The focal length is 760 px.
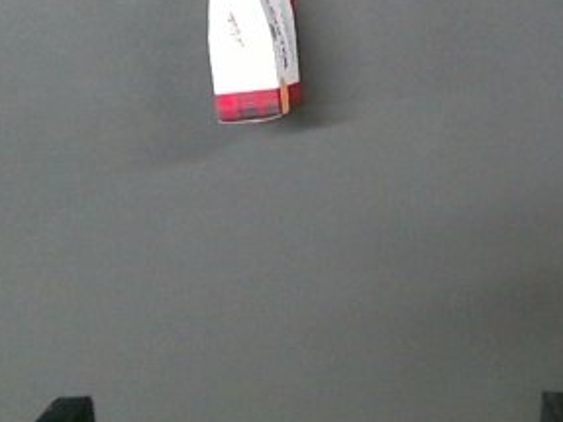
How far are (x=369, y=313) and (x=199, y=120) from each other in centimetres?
20.3

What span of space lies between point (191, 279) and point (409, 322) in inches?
6.97

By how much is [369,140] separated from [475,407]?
237 millimetres

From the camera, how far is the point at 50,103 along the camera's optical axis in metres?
0.601

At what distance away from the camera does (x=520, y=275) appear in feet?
1.951

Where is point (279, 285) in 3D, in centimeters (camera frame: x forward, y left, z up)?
(61.5, 0.0, -5.9)

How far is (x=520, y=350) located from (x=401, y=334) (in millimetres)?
98

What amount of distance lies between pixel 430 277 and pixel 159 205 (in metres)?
0.221

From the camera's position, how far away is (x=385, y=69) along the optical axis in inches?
22.46

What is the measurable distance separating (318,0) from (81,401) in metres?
0.458

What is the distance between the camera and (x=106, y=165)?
0.608 meters

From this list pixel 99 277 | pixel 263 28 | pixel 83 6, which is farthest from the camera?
pixel 99 277

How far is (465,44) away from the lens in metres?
0.560

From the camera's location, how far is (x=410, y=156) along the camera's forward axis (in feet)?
1.912

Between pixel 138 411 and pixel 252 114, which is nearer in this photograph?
pixel 252 114

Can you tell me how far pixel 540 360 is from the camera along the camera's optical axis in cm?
60.8

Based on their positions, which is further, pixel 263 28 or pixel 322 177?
pixel 322 177

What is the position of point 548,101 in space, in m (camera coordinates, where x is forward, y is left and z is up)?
(0.563, -0.205, 0.084)

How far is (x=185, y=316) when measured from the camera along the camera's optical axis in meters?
0.628

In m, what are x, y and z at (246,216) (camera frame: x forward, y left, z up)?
(0.606, 0.026, -0.004)

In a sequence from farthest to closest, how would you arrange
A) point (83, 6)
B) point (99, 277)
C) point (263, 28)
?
point (99, 277) → point (83, 6) → point (263, 28)

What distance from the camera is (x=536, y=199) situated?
0.580 m
